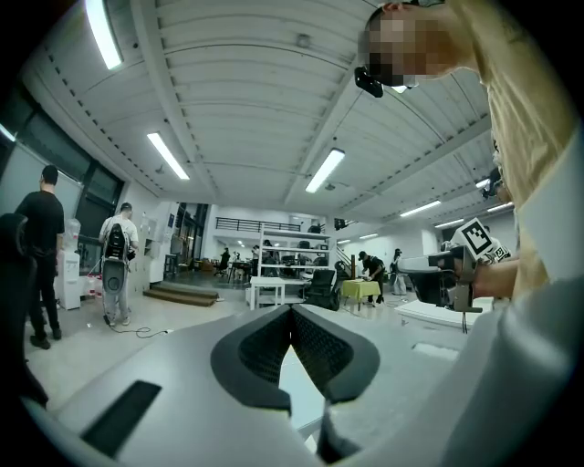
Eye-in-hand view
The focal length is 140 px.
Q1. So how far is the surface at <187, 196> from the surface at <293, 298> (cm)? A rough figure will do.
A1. The surface at <187, 196> and the surface at <293, 298> sit about 432cm from each other.

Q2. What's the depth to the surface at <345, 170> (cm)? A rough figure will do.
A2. From the lens, the surface at <345, 170> is about 265cm away.

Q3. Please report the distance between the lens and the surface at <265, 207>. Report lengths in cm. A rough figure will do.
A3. The distance from the camera to the surface at <265, 207> is 424cm.

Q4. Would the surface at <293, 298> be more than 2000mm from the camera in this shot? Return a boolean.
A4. true

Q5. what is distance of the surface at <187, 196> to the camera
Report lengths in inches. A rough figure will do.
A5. From the viewpoint of this photo, the surface at <187, 196> is 139in away.

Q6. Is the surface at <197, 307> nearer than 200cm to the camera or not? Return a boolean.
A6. false

